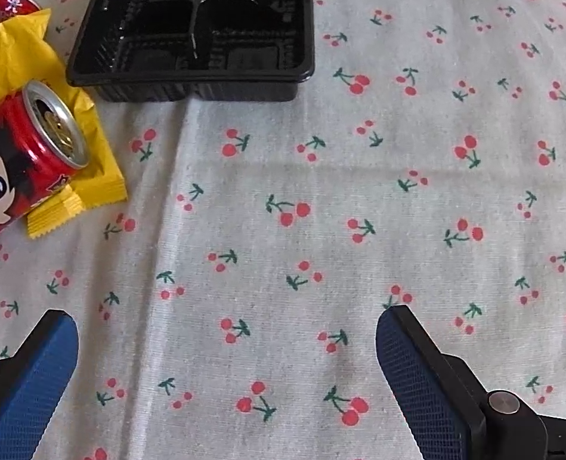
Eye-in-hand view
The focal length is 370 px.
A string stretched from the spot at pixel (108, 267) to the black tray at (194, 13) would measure 13.0cm.
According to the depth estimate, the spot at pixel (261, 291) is 17.8cm from the camera.
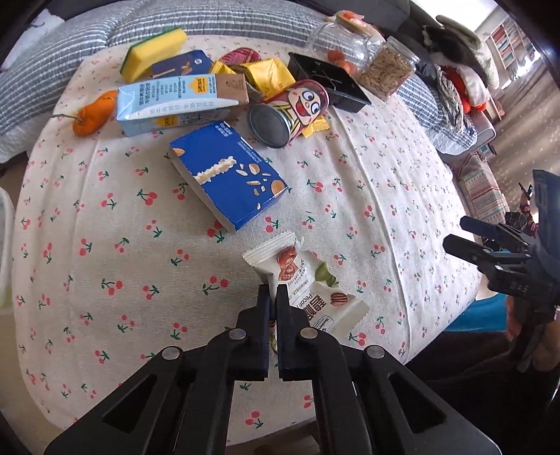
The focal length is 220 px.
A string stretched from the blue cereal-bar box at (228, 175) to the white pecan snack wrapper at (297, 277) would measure 9.0cm.
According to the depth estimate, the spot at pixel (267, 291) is 11.3cm from the camera.
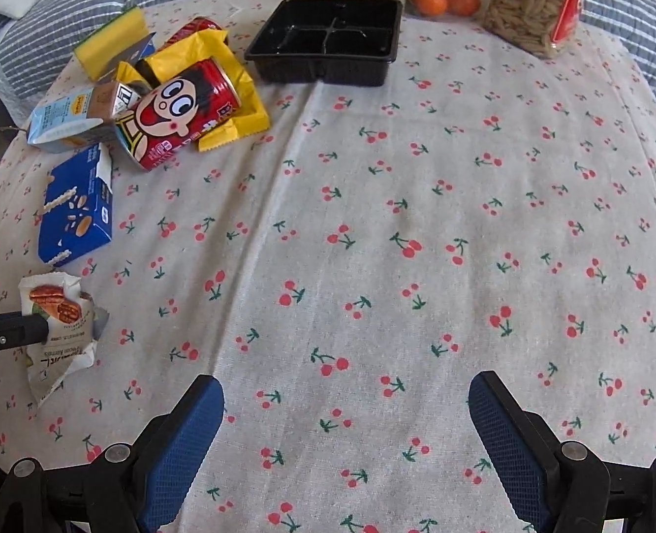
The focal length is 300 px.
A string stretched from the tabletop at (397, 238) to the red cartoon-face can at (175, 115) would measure 17.1cm.
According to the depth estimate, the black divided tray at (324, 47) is 23.9cm from the camera.
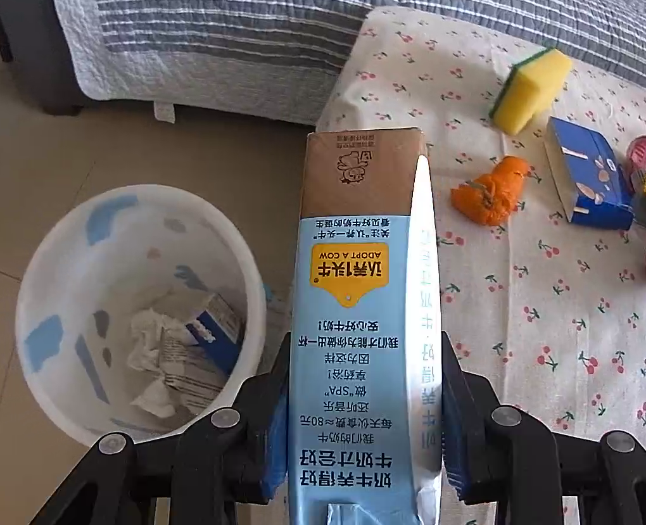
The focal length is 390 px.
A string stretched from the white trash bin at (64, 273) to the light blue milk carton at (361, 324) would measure 27.8cm.
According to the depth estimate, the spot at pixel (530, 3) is 36.8cm from the camera.
